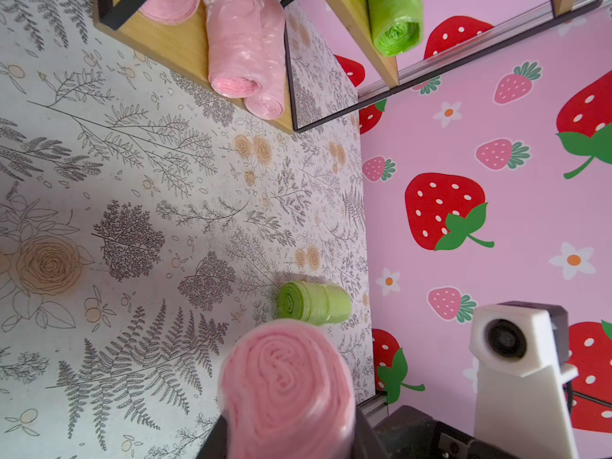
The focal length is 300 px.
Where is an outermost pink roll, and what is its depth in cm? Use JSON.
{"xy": [285, 393], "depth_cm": 8.0}
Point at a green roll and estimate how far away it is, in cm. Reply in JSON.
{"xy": [396, 11], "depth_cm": 28.3}
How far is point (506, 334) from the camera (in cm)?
16.2
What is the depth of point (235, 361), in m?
0.087
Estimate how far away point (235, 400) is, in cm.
8.1
